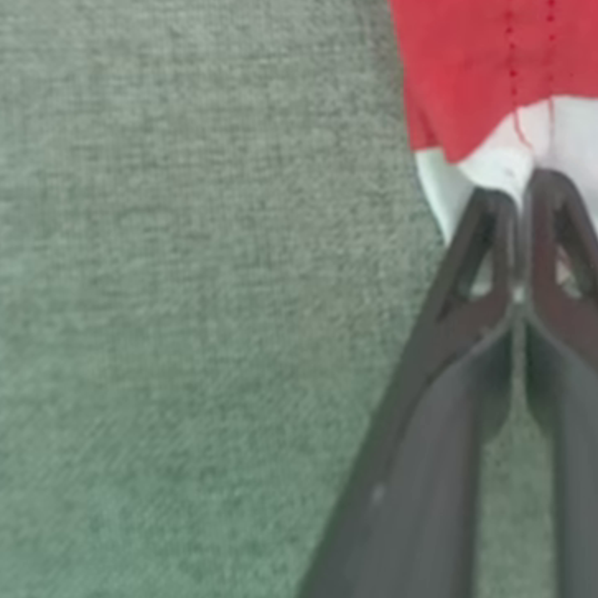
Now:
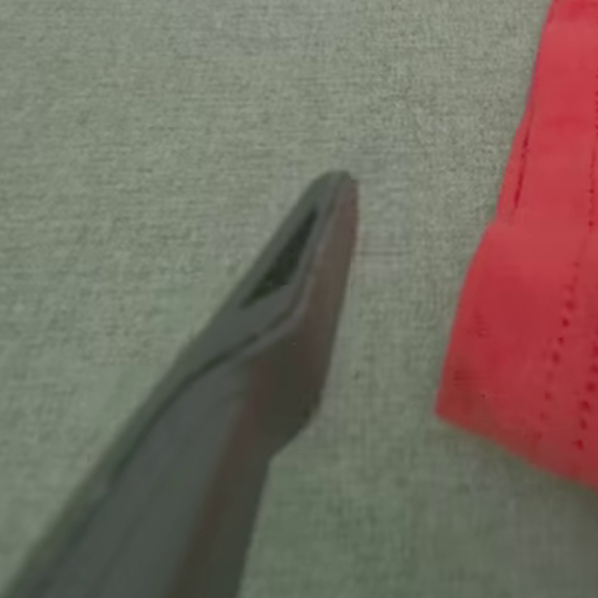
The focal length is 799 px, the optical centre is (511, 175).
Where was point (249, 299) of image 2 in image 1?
on the gripper
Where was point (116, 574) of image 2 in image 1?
on the gripper
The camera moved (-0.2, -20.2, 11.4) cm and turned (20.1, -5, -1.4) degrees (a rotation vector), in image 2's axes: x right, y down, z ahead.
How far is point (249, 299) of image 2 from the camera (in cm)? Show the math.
Same point in image 1: it moves with the camera, so can't triangulate
Depth ≈ 8.5 cm
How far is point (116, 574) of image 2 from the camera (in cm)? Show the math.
Same point in image 1: it moves with the camera, so can't triangulate
Depth ≈ 5.9 cm
